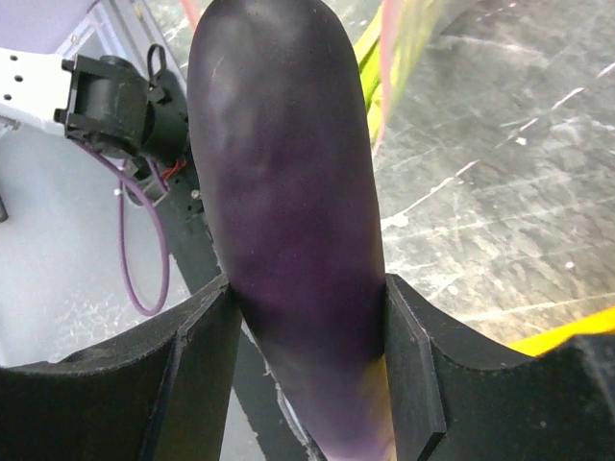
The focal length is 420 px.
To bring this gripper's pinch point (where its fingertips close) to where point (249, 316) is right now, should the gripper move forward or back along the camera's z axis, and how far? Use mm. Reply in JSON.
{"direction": "back", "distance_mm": 20}

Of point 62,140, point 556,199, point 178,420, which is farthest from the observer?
point 62,140

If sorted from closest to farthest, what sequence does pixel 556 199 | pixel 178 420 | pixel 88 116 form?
pixel 178 420 → pixel 556 199 → pixel 88 116

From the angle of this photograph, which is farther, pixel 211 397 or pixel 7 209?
pixel 7 209

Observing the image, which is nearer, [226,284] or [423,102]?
[226,284]

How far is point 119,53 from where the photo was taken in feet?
1.967

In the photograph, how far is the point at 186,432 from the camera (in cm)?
9.0

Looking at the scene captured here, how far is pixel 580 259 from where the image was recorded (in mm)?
320

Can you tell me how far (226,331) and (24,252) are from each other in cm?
66.2

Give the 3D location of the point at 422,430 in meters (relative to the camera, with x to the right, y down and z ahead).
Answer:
(0.024, 0.041, 0.084)

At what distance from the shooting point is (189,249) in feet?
1.634

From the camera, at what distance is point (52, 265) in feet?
2.018

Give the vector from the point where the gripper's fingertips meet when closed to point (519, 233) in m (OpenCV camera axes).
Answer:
(0.177, -0.015, 0.193)

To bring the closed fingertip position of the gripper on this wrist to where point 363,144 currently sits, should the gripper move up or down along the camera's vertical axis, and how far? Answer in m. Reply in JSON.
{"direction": "up", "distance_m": 0.041}

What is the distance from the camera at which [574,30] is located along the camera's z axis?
338 mm

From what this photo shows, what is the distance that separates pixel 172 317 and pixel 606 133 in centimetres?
36.5

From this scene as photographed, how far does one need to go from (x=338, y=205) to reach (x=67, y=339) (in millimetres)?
600

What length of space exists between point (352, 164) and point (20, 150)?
0.747m

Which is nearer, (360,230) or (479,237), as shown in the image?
(360,230)

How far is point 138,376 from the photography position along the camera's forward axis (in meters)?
0.069

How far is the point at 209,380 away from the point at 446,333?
0.059m

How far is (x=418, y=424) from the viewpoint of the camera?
3.51 inches

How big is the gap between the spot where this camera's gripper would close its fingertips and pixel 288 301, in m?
0.032

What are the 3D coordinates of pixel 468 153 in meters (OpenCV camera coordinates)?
(0.146, -0.070, 0.369)

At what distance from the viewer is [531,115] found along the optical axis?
1.140 ft

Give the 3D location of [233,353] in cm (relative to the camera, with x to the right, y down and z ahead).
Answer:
(-2.3, 3.9, 13.2)
